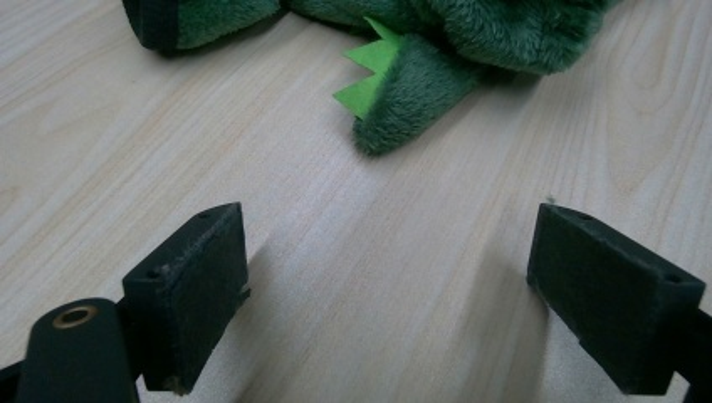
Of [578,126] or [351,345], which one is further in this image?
[578,126]

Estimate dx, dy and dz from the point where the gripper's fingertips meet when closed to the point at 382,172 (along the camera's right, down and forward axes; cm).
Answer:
(-0.1, -1.7, 0.6)

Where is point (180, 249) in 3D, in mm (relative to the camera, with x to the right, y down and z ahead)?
(-31, 8, 65)

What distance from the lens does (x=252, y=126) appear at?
128 millimetres

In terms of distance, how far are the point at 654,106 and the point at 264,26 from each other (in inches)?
6.11

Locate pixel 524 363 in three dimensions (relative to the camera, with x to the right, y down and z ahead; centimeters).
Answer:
(4.3, 4.1, 9.2)

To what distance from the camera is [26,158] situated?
0.398 feet

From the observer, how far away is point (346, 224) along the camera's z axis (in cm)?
11.1

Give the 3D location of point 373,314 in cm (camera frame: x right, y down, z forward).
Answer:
(0.5, 3.0, 9.8)

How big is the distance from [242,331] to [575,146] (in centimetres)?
12.1

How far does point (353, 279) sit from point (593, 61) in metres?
0.130

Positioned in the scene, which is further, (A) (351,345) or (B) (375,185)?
(B) (375,185)

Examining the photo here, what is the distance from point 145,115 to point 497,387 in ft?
0.464

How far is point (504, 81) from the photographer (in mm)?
139

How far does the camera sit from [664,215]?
11.2cm

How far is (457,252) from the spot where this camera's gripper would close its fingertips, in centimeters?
2.3

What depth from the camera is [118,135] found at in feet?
0.414

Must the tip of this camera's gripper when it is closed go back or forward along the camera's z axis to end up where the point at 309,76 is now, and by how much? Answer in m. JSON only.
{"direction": "forward", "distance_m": 0.026}

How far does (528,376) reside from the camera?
91 mm

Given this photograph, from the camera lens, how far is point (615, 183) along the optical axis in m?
0.118

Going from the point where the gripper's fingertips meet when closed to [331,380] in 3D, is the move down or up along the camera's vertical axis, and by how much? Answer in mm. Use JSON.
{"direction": "down", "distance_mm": 37}

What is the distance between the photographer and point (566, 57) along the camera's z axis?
11.4 centimetres

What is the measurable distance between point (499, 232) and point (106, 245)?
0.384ft
